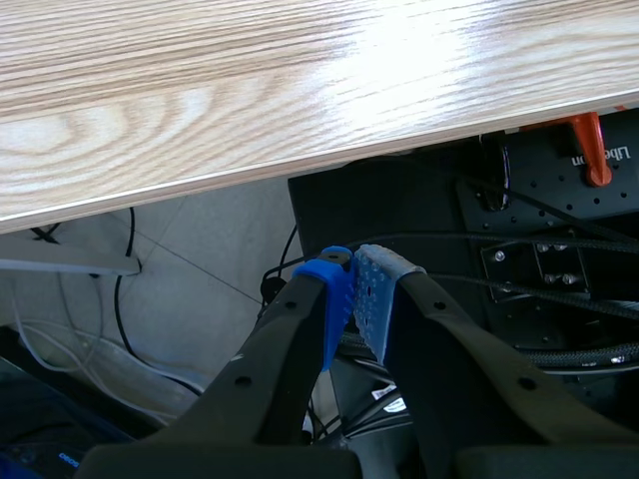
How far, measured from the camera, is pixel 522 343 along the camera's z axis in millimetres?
375

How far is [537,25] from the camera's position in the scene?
163 mm

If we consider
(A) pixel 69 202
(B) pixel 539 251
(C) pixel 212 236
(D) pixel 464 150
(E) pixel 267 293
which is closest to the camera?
(A) pixel 69 202

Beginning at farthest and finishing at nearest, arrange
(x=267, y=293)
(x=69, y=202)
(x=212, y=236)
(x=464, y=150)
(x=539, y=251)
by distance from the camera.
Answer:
(x=212, y=236), (x=267, y=293), (x=464, y=150), (x=539, y=251), (x=69, y=202)

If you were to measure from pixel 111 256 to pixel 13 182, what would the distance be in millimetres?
648

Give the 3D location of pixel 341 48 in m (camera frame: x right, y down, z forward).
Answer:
(0.008, -0.079, 0.155)

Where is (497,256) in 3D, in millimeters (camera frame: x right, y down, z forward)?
(167, 9, 372)

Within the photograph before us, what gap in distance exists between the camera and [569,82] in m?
0.162

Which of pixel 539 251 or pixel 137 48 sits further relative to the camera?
pixel 539 251

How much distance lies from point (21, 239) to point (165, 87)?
0.445m

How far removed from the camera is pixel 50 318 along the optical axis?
0.831 metres

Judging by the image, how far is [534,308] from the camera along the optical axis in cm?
37.6

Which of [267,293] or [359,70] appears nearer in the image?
[359,70]

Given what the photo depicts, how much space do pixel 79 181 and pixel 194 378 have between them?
2.580 feet

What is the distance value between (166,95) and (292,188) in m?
0.236

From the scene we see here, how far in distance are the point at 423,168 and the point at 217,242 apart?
1.913 ft

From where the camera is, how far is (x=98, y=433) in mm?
731

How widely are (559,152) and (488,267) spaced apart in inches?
5.70

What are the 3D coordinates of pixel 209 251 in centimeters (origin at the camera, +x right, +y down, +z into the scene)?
(-24.9, 0.9, 86.4)

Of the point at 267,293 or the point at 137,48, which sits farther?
the point at 267,293

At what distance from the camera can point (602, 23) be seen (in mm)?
165

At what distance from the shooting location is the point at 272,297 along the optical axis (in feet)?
1.373

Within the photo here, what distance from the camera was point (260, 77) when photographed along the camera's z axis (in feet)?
0.498
